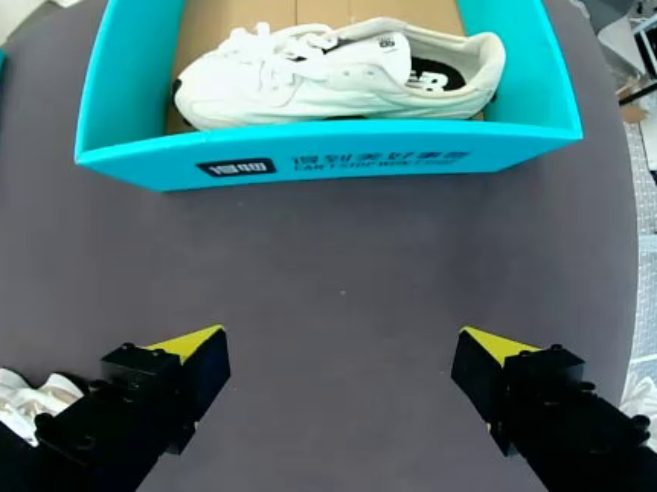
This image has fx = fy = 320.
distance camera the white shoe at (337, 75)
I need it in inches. 7.9
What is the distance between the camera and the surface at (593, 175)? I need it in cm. 32.8
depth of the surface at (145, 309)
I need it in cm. 30.2
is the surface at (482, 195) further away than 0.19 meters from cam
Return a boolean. True
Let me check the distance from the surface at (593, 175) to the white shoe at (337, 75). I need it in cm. 38.8
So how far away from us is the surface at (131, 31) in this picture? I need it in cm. 19.3
